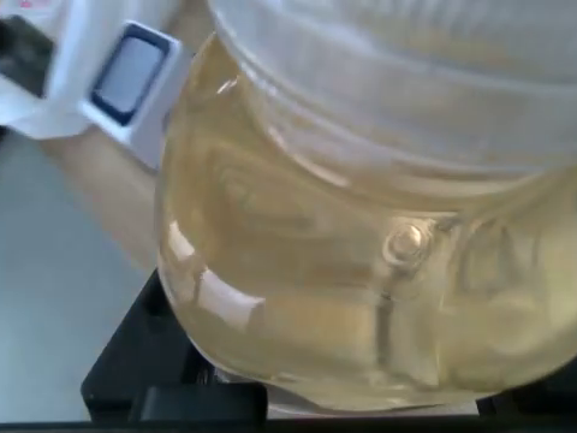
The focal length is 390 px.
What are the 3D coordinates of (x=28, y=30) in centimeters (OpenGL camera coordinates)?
(-27.1, 19.4, -40.9)

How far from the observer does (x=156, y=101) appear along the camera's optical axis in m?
0.350

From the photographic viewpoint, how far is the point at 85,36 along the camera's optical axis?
1.342ft

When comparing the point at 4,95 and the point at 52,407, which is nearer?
the point at 4,95

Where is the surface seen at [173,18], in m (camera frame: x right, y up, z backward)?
(-0.136, 0.235, -0.465)

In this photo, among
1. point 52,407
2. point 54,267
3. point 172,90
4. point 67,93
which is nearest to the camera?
point 172,90

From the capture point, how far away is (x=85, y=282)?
1.388 metres

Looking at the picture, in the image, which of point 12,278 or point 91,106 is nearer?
point 91,106

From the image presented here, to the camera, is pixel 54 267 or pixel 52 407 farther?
pixel 54 267

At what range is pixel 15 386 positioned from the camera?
1.331 metres

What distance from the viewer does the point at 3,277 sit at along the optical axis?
1.540 m

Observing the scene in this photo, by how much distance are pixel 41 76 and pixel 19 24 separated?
0.051 meters

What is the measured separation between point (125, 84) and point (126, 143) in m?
0.063

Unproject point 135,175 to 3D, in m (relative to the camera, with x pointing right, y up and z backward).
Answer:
(-0.159, 0.043, -0.410)

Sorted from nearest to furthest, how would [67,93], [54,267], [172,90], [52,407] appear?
[172,90] → [67,93] → [52,407] → [54,267]

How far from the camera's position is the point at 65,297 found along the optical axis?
1.395 metres

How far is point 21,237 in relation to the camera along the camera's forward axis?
5.198 ft

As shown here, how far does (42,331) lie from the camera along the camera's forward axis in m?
1.378

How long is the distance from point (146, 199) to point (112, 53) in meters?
0.148

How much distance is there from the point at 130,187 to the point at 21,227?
1.515 m

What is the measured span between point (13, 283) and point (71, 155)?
1352 millimetres

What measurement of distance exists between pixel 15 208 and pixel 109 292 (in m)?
0.699

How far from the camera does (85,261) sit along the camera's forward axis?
4.661ft
